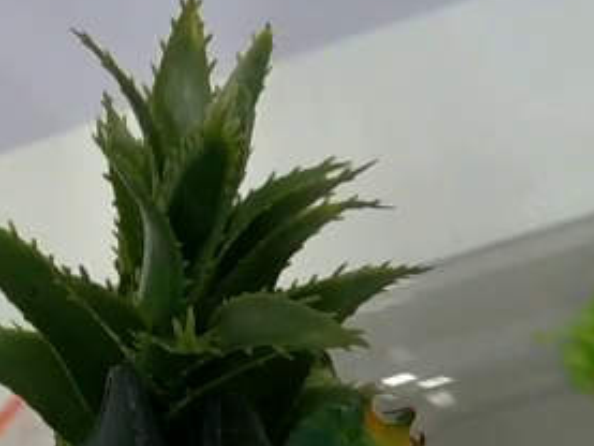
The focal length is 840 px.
Measured from the camera, the farther of point (387, 73) and point (37, 378) is point (387, 73).
The camera is separated from the leaves at (187, 243) by 13.3 centimetres.
Measured point to point, point (37, 378) and the leaves at (187, 243) are 3.4 centimetres apart.
Point (65, 342) and point (151, 179) are 3.0 centimetres apart.
Looking at point (421, 114) and point (256, 213), the camera sits closer to point (256, 213).
The picture puts point (151, 179) at a depth of 13.5 centimetres.
